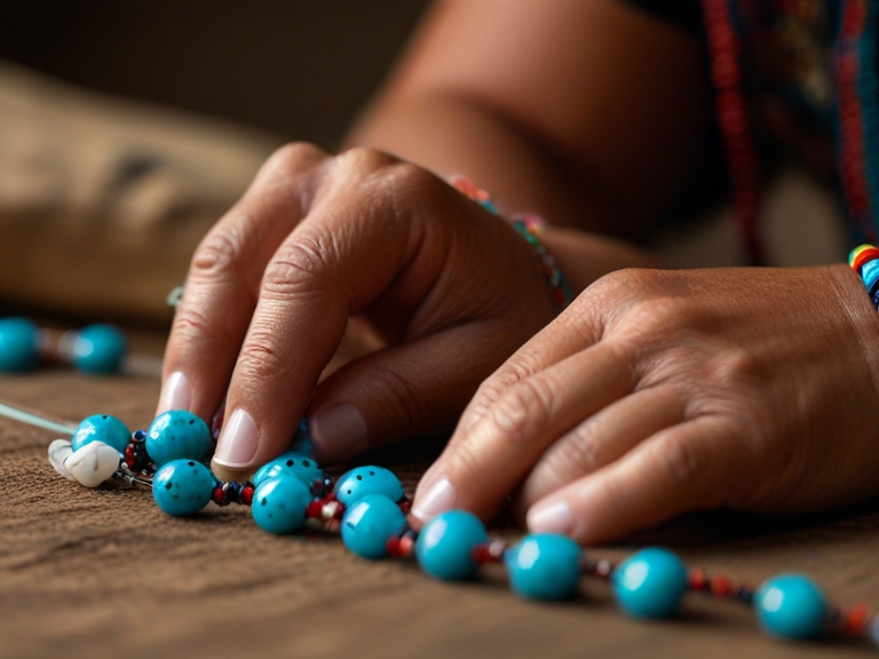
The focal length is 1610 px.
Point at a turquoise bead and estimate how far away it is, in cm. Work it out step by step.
Position in the image: (449, 546)
Opposite edges: (430, 574), (470, 514)
Size in the image = √((470 − 430)² + (574 − 514)²) = 72 px
True size ≈ 1.6 cm
Depth = focal length × true size / size in the image = 1610 × 1.6 / 72 = 35.8 cm
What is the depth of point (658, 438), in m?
0.366
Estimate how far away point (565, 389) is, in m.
0.373
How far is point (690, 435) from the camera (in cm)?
36.5
